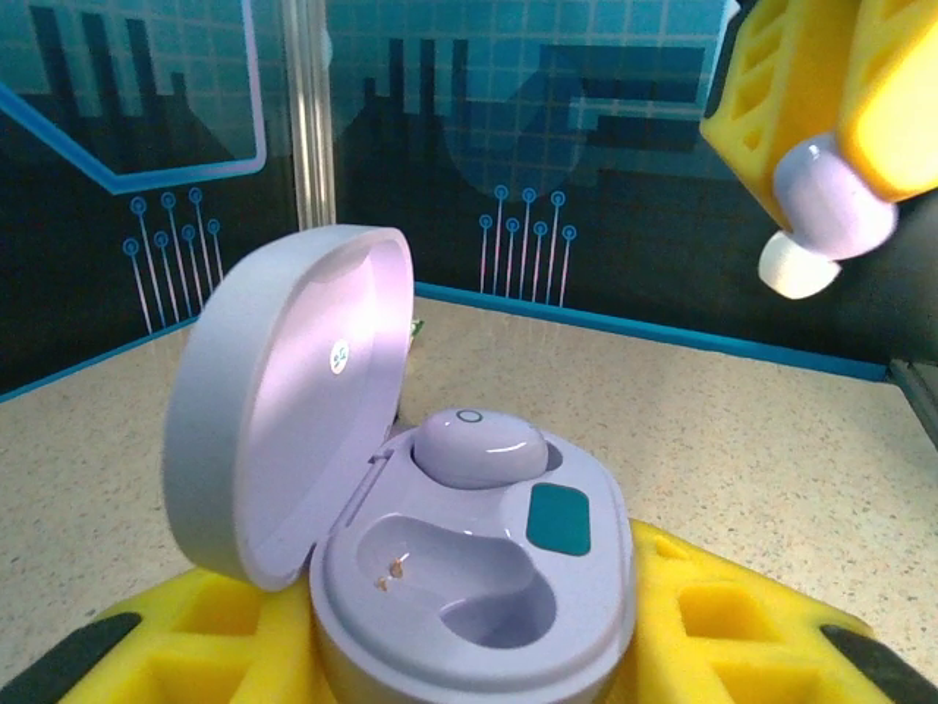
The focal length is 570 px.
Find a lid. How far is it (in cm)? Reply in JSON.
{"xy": [285, 399], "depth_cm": 7.2}
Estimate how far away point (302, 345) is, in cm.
7.5
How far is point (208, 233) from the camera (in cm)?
67.1
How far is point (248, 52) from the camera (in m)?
0.669
